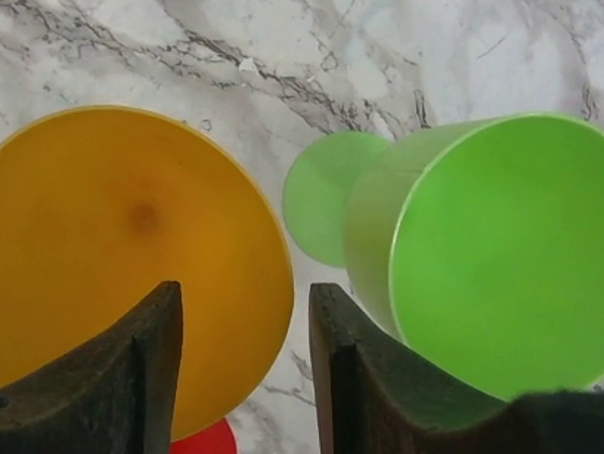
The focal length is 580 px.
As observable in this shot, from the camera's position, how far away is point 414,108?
32.0 centimetres

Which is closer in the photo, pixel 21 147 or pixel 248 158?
pixel 21 147

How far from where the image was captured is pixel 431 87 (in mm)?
320

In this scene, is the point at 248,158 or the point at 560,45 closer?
the point at 248,158

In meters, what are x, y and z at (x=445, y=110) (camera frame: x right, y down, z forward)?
(0.079, -0.064, 0.324)

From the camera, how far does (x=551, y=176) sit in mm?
184

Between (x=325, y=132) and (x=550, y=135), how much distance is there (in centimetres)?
15.9

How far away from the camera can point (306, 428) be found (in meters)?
0.336

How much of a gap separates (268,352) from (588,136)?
0.105 meters

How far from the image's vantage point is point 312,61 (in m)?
0.303

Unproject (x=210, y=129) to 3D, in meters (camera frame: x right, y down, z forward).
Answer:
(-0.047, -0.050, 0.298)

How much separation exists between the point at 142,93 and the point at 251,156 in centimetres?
6.4

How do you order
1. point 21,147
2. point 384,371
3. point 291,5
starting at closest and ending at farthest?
point 384,371 → point 21,147 → point 291,5

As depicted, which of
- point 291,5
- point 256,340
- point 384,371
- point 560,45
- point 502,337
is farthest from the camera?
point 560,45

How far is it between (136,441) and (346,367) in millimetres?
36

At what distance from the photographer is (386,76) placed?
1.028ft

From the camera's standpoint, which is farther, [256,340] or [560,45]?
[560,45]

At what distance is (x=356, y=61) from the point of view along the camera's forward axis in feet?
1.012

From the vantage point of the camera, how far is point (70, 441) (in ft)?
0.211

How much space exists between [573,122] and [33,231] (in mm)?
149

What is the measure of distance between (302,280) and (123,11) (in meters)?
0.167

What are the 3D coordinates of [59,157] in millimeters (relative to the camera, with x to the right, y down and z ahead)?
(-63, -18, 148)

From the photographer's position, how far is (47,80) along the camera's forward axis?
276 millimetres
